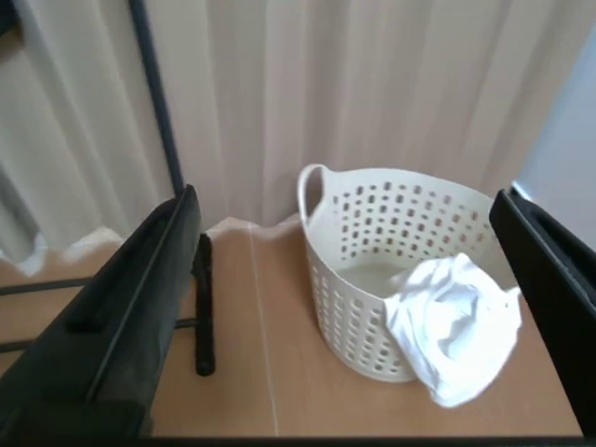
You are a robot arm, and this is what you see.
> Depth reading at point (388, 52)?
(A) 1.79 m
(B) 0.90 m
(B)
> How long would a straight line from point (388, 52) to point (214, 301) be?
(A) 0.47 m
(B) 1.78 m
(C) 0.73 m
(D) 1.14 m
(C)
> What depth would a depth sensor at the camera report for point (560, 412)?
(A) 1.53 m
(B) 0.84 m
(B)
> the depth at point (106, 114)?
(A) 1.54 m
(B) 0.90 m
(B)
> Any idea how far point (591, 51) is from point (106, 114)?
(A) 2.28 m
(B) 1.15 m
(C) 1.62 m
(B)
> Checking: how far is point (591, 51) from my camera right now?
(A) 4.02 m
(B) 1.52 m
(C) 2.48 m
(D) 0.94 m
(D)
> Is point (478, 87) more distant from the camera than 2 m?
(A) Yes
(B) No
(B)
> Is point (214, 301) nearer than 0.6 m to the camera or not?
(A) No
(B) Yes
(A)
